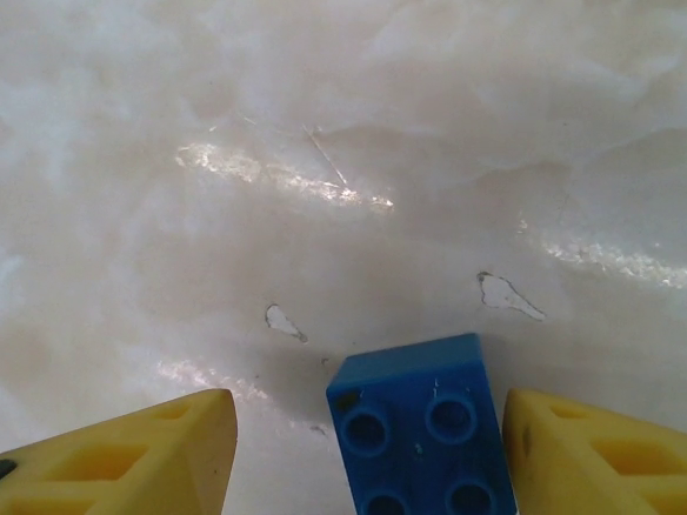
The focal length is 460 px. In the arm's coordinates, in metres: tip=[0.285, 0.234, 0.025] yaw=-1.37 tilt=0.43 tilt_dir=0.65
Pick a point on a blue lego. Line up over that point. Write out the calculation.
Blue lego: at (420, 427)
Spot straight below the gripper: (370, 412)
Error right in the picture: about 0.010 m
Error up in the picture: about 0.000 m
Picture right, in the arm's axes = (cos(yaw), sin(yaw)) = (cos(-1.37), sin(-1.37)) = (0.199, -0.980)
Picture up, in the arm's axes = (-sin(yaw), cos(yaw)) = (0.980, 0.199)
Move = error right * picture right + error up * picture up = 0.010 * (0.199, -0.980) + 0.000 * (0.980, 0.199) = (0.002, -0.010) m
New position = tip + move = (0.285, 0.234) + (0.002, -0.010) = (0.287, 0.224) m
Distance to move = sqrt(0.002^2 + (-0.010)^2) = 0.010 m
Already lined up (within 0.02 m)? 0.010 < 0.02, so yes
